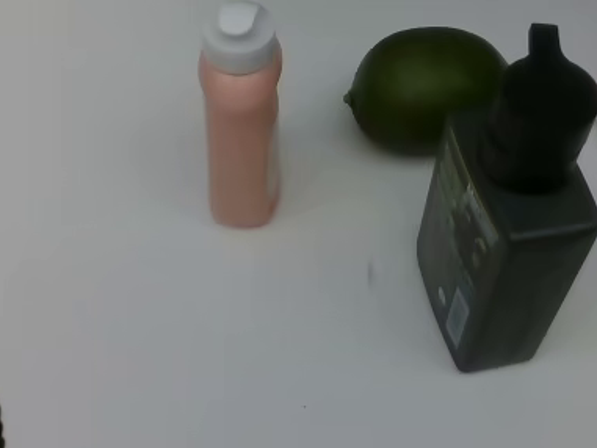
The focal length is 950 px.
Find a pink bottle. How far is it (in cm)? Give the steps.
Position in the image: (243, 127)
Edge pixels: (206, 114), (278, 114)
Apparent span = 278 - 206 = 72 px
True span ~ 2.9 cm
Depth = focal length * true span / apparent span = 950 * 2.9 / 72 = 38.3 cm
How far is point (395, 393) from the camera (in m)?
0.39
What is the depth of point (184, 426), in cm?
37.9
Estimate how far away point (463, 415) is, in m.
0.38
